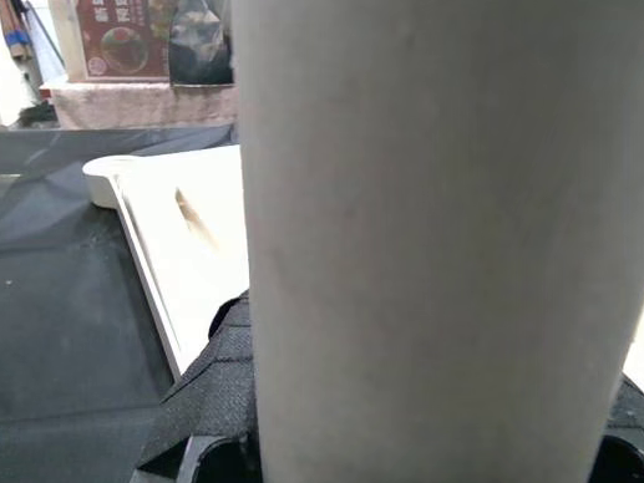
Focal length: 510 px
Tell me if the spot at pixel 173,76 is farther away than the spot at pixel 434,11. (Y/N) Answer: Y.
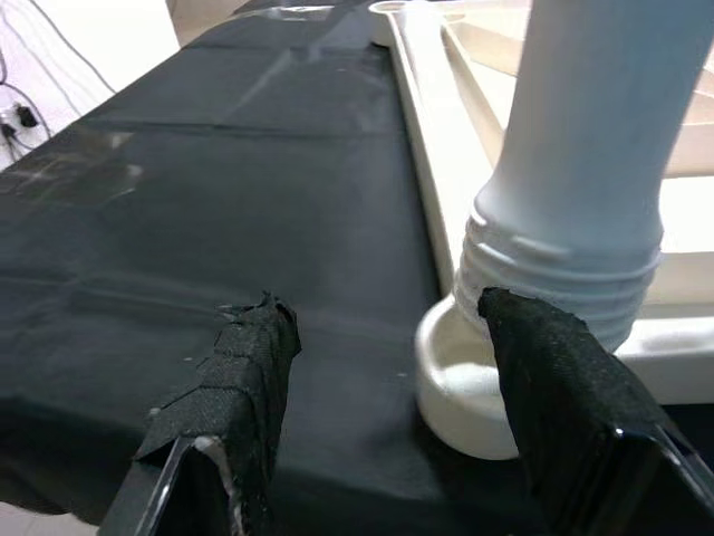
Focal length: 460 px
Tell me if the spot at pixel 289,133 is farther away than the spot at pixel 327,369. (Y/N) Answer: Y.
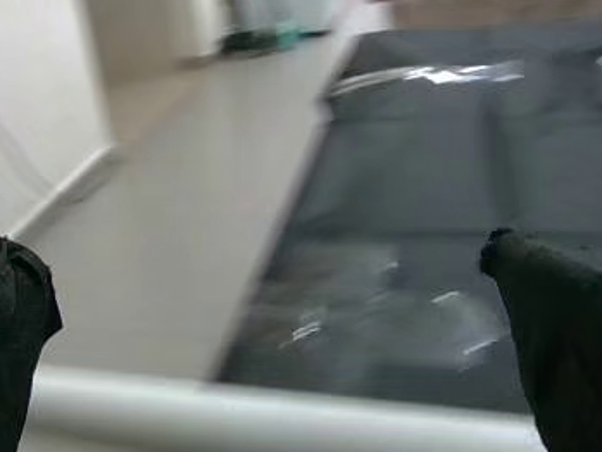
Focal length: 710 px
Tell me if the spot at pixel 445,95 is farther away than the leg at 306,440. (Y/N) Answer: Y.
